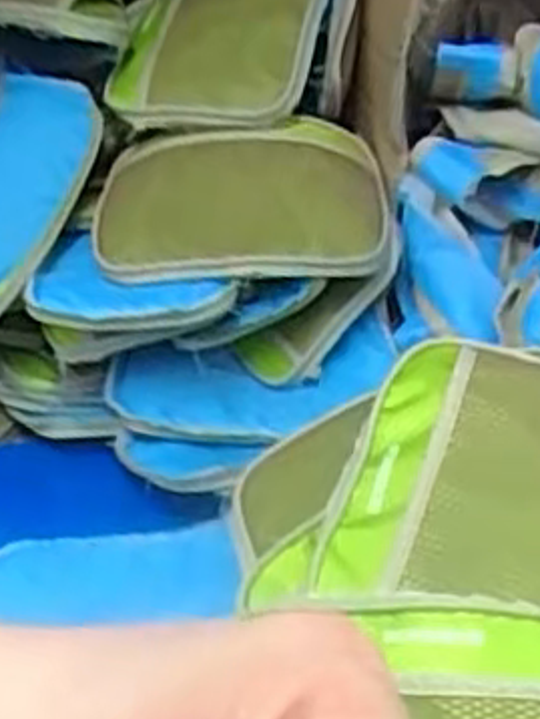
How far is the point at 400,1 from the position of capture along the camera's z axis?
2.533 ft

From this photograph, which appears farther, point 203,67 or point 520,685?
point 203,67

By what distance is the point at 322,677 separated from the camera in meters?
0.190

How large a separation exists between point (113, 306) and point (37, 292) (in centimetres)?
4.8

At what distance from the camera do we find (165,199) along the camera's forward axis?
0.794 m

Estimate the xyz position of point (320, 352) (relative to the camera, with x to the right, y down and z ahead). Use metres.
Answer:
(0.032, -0.004, 0.795)

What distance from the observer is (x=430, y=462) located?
535mm

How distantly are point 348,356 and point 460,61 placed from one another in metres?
0.194

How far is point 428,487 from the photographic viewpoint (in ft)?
1.724

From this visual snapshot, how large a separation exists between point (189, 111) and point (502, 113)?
19.9 cm

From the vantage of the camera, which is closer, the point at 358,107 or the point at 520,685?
the point at 520,685

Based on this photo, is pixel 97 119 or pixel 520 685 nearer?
pixel 520 685

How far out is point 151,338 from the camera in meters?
0.771

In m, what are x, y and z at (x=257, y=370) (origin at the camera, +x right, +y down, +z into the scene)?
(-0.008, 0.008, 0.815)

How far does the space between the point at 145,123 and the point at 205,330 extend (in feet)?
0.498

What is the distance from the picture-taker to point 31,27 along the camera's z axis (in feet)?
2.684

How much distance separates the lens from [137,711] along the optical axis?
19.0 centimetres

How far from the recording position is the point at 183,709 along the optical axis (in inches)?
7.49

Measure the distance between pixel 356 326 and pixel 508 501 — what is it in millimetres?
286

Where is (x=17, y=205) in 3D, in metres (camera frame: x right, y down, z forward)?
(-0.162, -0.096, 0.808)

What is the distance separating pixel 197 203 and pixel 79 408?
15.0 cm
